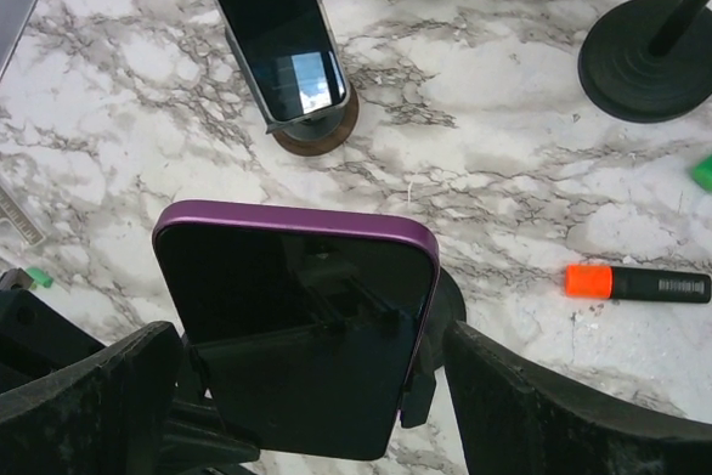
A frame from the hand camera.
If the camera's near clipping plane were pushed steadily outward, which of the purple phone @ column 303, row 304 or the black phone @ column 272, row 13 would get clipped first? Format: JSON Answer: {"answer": "the purple phone"}
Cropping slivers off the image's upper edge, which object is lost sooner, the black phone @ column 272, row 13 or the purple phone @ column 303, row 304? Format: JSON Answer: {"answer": "the black phone"}
